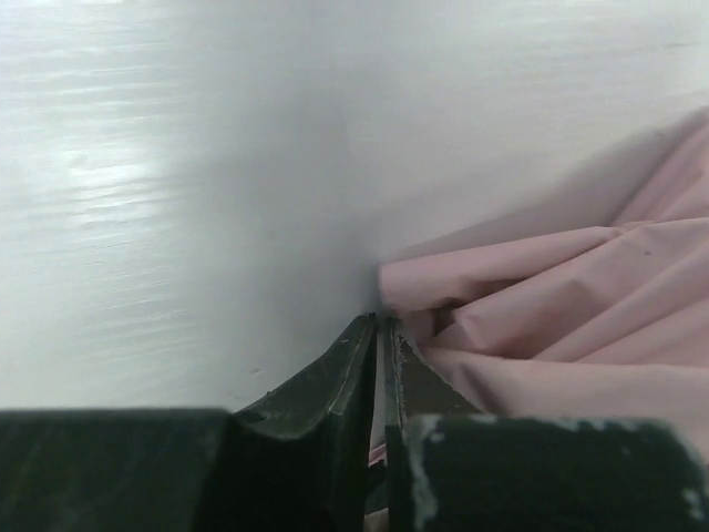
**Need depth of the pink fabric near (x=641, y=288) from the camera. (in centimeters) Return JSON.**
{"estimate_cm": 13.8}

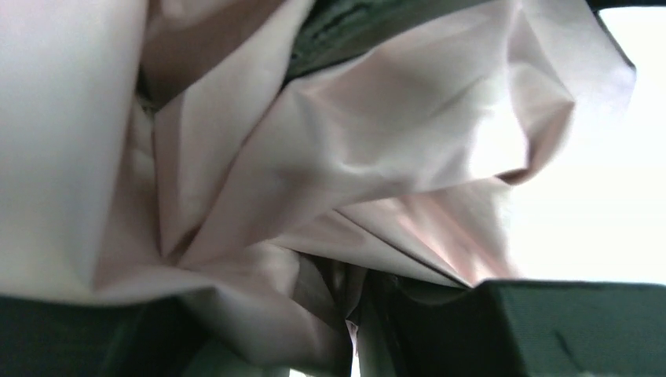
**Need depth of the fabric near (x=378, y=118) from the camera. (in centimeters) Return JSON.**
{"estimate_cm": 7.5}

